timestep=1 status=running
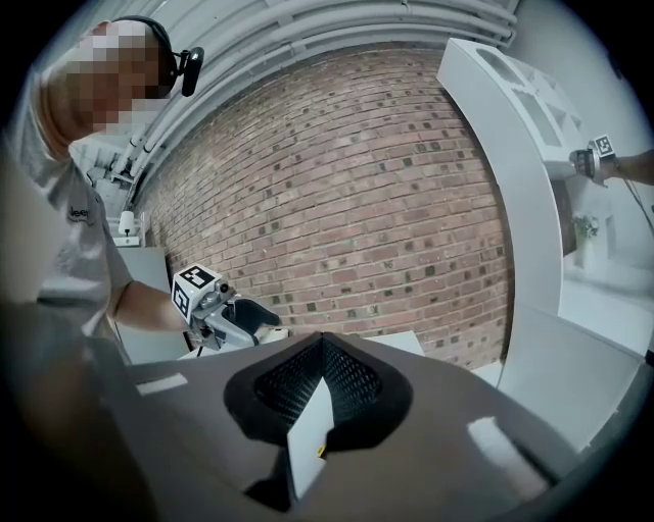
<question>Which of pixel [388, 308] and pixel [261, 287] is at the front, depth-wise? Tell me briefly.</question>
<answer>Going with pixel [388, 308].</answer>
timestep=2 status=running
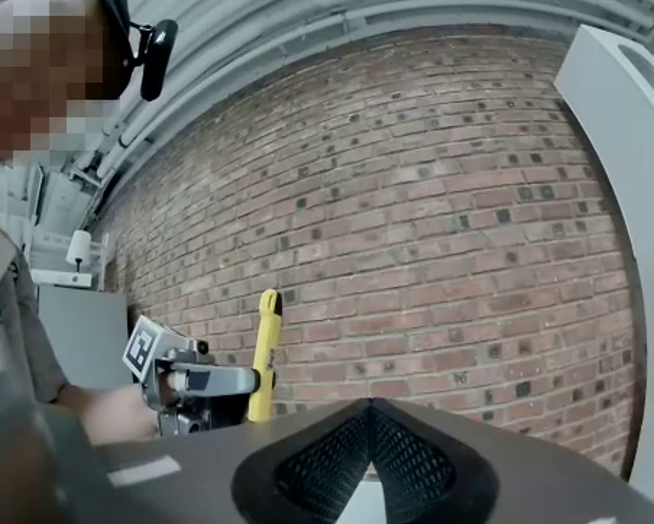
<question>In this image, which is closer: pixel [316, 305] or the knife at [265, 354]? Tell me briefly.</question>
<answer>The knife at [265, 354].</answer>
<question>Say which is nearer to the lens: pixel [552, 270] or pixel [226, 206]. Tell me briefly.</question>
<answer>Pixel [552, 270] is the nearer one.</answer>
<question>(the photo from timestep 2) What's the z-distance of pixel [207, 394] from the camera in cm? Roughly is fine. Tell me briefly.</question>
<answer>19 cm, roughly.</answer>
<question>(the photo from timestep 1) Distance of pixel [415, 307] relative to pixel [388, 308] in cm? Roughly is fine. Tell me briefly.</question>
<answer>About 12 cm apart.</answer>
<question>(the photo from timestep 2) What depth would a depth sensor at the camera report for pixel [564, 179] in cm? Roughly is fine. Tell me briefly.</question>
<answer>Maybe 40 cm.</answer>
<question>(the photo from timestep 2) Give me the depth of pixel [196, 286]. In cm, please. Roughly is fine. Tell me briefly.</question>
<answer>Roughly 87 cm.</answer>
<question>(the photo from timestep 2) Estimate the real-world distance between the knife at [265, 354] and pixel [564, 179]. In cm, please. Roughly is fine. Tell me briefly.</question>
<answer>Straight line: 85 cm.</answer>
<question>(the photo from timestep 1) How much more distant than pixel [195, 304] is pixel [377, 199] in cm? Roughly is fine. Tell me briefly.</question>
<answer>About 39 cm.</answer>
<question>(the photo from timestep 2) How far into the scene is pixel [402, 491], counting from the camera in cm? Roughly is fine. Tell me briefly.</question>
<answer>About 5 cm.</answer>
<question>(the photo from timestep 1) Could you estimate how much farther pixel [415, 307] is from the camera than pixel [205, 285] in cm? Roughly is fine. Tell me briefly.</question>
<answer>It's 36 cm deeper.</answer>
